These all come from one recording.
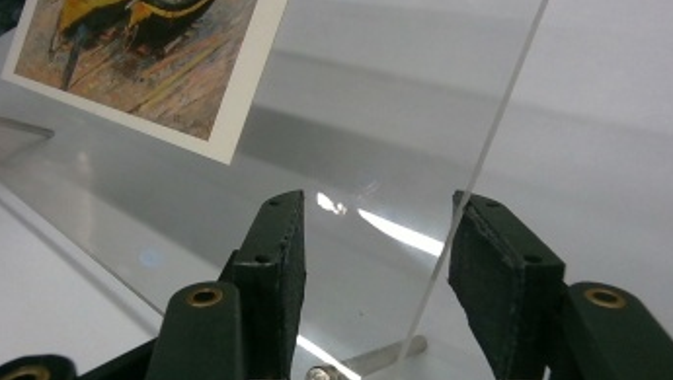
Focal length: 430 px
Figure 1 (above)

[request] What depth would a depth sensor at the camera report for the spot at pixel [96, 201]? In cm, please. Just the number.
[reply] 25.2
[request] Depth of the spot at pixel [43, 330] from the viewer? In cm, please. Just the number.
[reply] 20.0
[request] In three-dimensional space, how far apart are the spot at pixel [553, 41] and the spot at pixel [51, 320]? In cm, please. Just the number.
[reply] 30.6
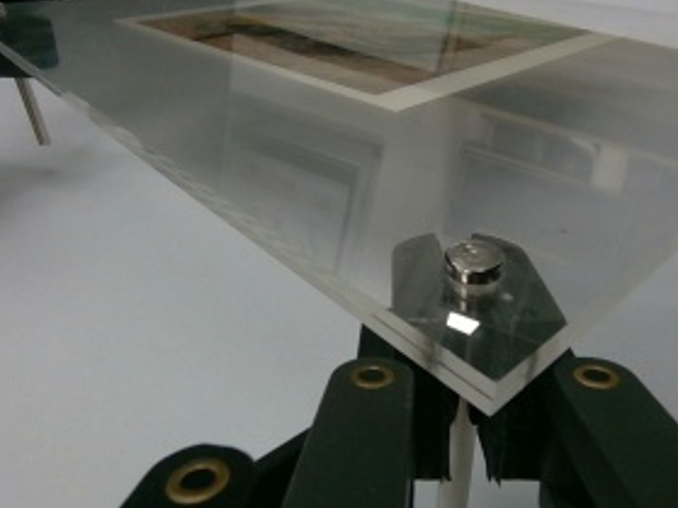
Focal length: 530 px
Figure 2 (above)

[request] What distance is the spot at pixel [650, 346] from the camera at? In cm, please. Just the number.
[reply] 13.4
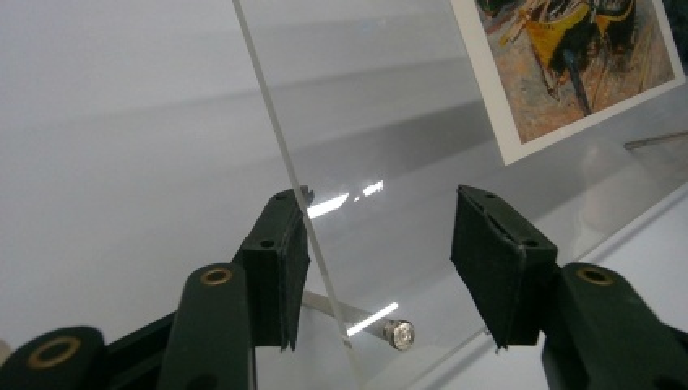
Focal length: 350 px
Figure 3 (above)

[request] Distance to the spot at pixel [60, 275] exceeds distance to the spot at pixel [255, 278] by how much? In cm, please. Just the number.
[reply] 6.3
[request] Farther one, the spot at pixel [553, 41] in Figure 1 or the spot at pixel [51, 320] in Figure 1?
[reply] spot at pixel [553, 41] in Figure 1
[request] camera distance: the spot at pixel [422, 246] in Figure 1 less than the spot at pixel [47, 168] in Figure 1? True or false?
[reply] true
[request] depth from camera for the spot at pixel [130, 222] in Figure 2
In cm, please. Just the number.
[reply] 25.8
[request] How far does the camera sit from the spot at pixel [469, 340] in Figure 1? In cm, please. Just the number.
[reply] 15.2
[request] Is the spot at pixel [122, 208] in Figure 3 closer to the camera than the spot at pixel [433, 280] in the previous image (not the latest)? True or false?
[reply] false
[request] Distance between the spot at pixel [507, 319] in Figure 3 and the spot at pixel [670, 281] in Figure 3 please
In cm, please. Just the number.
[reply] 21.6
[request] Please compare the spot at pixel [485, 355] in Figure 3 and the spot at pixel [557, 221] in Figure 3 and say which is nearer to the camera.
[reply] spot at pixel [485, 355] in Figure 3
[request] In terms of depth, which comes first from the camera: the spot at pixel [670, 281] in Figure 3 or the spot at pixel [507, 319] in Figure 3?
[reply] spot at pixel [507, 319] in Figure 3
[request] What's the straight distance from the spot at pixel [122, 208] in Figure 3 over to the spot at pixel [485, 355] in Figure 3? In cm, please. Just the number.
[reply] 17.7
